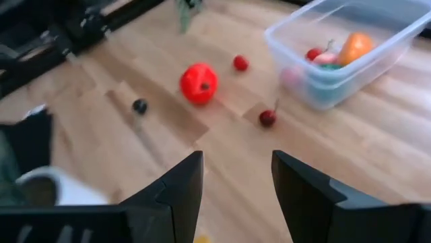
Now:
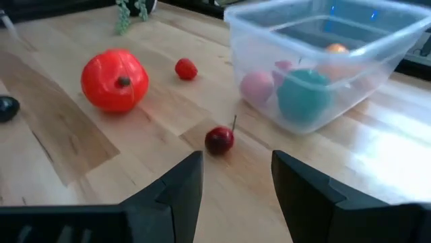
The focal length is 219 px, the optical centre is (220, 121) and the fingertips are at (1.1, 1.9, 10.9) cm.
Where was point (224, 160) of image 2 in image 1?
[271, 130]
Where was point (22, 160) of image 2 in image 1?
[161, 136]
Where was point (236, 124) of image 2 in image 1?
[278, 104]
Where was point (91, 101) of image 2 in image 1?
[187, 98]
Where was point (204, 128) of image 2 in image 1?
[257, 110]
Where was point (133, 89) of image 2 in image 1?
[210, 89]
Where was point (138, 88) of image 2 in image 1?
[212, 87]
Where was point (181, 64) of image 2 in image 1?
[237, 60]
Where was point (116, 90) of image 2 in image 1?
[201, 91]
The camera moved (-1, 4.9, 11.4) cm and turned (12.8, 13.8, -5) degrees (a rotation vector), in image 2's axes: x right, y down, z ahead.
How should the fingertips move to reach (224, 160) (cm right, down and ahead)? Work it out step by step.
Match in image 1: (271, 130)
Lens distortion: small
Without the rotation = (271, 130) rotated by (-12.8, -13.8, 5) degrees = (215, 182)
Shift in y = 182 - 160 = 22 px
Pixels from centre = 182 - 121 = 61 px
Depth = (focal length * move down - pixels from centre * move ahead) / shift = (219 * 4.9 - 61 * 11.4) / 22 = (1073.1 - 695.4) / 22 = 377.7 / 22 = 17.2 cm
Right of the camera = (x - centre x) * depth / focal length = (224 - 220) * 17.2 / 219 = 0.3 cm
Down from the camera = (y - centre y) * depth / focal length = (160 - 121) * 17.2 / 219 = 3.1 cm
From the fingertips = (right, down, depth) - fingertips = (0.3, 3.1, 17.2) - (1.1, 1.9, 10.9) = (-0.8, 1.2, 6.3) cm
Between the fingers? no
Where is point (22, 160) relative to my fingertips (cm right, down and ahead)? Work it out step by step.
Match in image 1: (161, 136)
Lens distortion: small
Without the rotation = (161, 136) rotated by (-12.8, -13.8, 5) degrees = (91, 183)
Shift in x = 91 - 22 = 69 px
Pixels from centre = 91 - 220 = -129 px
Depth = (focal length * move right - pixels from centre * move ahead) / shift = (219 * (-1) - (-129) * 11.4) / 69 = (-219 - (-1470.6)) / 69 = 1251.6 / 69 = 18.1 cm
Right of the camera = (x - centre x) * depth / focal length = (22 - 220) * 18.1 / 219 = -16.4 cm
Down from the camera = (y - centre y) * depth / focal length = (160 - 121) * 18.1 / 219 = 3.2 cm
From the fingertips = (right, down, depth) - fingertips = (-16.4, 3.2, 18.1) - (1.1, 1.9, 10.9) = (-17.5, 1.3, 7.2) cm
Between the fingers? no
